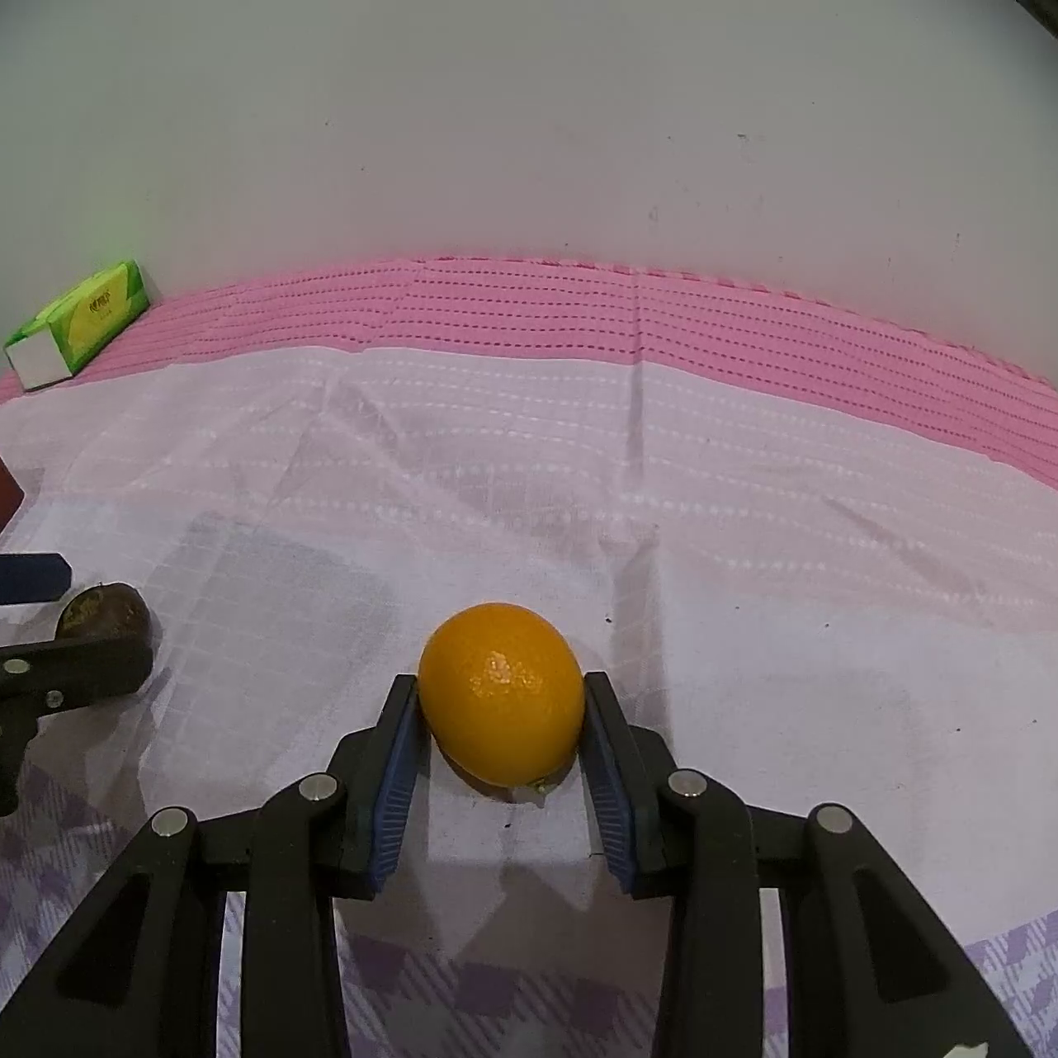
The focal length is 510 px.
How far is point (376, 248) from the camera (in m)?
0.33
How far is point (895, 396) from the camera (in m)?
0.22
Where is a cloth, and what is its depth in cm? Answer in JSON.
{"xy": [843, 553], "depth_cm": 15.0}
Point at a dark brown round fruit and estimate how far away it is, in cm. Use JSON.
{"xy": [105, 609], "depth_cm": 12.2}
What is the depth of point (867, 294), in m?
0.27
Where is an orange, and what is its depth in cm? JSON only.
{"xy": [499, 676], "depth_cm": 9.9}
